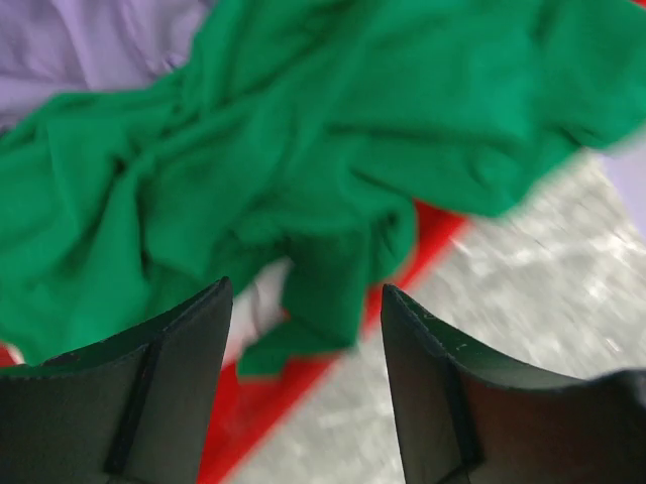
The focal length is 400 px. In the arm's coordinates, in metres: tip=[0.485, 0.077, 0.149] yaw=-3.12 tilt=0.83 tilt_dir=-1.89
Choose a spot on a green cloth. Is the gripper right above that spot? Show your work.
Green cloth: pixel (315, 115)
Going straight down, the gripper lands at: (263, 259)
Gap right in the image ~ 0.014 m
Gap up in the image ~ 0.072 m
Image right, in the arm's axes = (cos(yaw), sin(yaw)) = (cos(-3.12), sin(-3.12)) = (-1.000, -0.022)
Image up, in the arm's axes = (-sin(yaw), cos(yaw)) = (0.022, -1.000)
Move = gap right * image right + gap up * image up = 0.014 * (-1.000, -0.022) + 0.072 * (0.022, -1.000) = (-0.012, -0.072) m
New position = tip + move = (0.485, 0.077) + (-0.012, -0.072) = (0.473, 0.005) m
Distance to move = sqrt((-0.012)**2 + (-0.072)**2) = 0.073 m
Lined up (within 0.02 m)? 0.073 >= 0.02, so no
